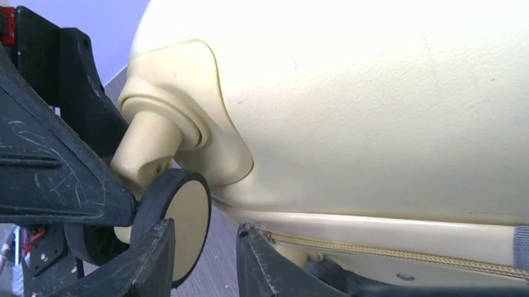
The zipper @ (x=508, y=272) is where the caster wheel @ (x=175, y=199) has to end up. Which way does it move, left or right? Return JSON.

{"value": "right"}

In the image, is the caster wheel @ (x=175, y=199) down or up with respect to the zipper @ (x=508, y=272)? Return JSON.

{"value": "up"}

